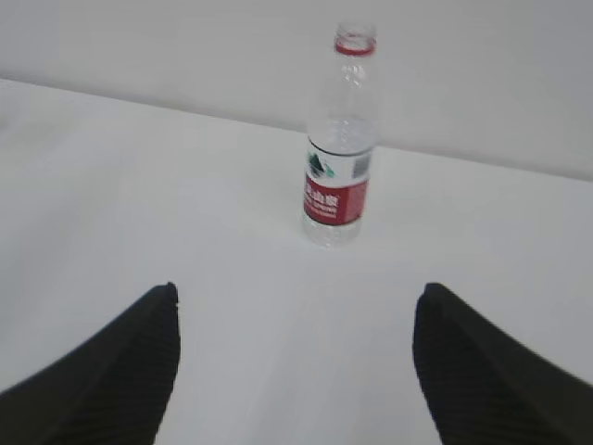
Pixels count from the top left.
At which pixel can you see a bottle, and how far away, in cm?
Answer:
(340, 139), 38 cm
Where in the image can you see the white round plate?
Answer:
This photo doesn't show any white round plate.
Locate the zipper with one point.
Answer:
I can't see the zipper here.
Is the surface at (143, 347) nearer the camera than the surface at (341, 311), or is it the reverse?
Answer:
the surface at (143, 347)
